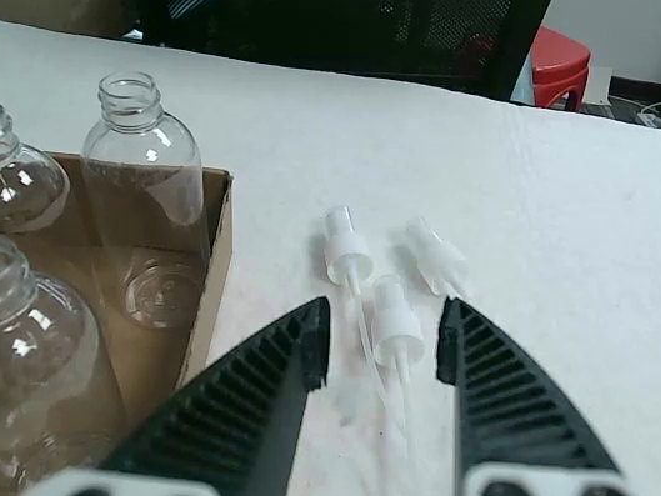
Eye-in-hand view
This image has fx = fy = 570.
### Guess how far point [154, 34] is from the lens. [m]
approximately 0.698 m

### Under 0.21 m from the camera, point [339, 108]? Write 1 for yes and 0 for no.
0

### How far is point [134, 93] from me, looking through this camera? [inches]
approximately 8.2 in

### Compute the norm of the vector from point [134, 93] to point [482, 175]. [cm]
approximately 27.0 cm

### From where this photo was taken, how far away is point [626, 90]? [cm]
approximately 186.3 cm

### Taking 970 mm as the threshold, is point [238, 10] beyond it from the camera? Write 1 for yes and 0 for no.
0

